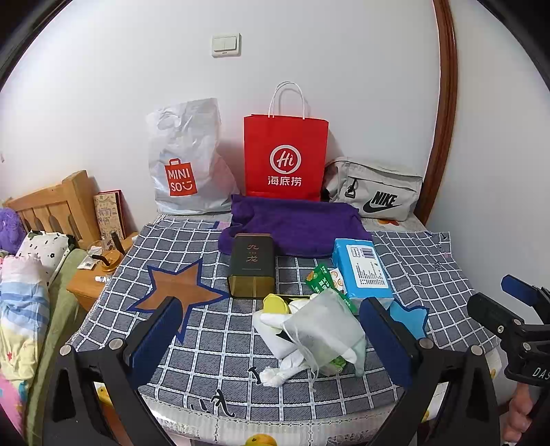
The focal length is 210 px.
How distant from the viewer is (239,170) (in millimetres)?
692

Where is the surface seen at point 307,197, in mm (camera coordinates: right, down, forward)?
(109, -124, 619)

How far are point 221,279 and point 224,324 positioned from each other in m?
0.10

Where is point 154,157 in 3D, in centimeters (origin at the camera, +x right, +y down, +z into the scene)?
(-31.5, -21.8, 47.8)

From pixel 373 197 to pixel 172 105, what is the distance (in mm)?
607

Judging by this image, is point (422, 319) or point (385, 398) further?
point (422, 319)

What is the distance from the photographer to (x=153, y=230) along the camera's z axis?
0.51m

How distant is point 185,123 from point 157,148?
107 mm

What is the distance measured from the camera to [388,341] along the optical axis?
7.4 cm

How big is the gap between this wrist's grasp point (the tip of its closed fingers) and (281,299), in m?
0.18

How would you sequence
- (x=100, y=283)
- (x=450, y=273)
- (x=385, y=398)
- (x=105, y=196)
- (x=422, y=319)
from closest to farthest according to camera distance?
(x=385, y=398) < (x=422, y=319) < (x=450, y=273) < (x=100, y=283) < (x=105, y=196)

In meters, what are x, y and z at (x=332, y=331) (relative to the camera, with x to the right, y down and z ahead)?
(0.080, 0.124, 0.253)

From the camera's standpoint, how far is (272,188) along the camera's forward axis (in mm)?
607

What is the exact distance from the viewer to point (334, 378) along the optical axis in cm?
25.2

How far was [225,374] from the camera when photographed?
252mm

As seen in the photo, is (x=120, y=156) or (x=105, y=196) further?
(x=105, y=196)

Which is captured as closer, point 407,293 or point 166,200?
point 407,293

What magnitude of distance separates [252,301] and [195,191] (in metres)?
0.32

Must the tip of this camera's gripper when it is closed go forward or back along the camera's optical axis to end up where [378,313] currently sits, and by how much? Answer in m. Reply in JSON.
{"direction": "back", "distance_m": 0.043}

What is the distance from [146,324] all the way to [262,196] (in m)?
0.57

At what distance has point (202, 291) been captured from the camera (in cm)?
37.7

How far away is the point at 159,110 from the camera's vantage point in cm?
39.6

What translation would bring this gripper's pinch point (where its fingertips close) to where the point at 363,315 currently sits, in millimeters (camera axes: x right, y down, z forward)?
(50, 7, -29)

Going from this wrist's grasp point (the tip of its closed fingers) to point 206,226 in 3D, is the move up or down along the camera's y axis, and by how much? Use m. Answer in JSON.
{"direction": "up", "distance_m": 0.066}

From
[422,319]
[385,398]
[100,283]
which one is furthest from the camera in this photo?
[100,283]

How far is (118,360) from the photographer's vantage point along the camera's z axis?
52mm

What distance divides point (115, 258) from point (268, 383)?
51.2 cm
